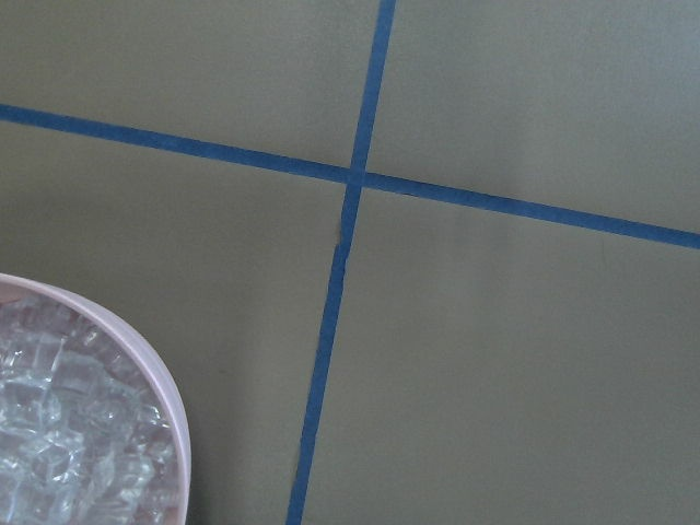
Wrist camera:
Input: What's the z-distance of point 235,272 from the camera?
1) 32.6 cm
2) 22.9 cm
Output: 1)
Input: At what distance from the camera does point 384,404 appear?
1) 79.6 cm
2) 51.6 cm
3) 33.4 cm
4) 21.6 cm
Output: 3)
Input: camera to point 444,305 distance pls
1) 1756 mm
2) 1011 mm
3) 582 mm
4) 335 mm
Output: 4)
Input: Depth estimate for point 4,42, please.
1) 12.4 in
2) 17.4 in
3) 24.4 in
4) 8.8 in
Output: 1)
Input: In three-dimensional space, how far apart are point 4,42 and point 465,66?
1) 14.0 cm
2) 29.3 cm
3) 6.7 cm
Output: 2)
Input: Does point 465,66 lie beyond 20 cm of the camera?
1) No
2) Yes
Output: 2)
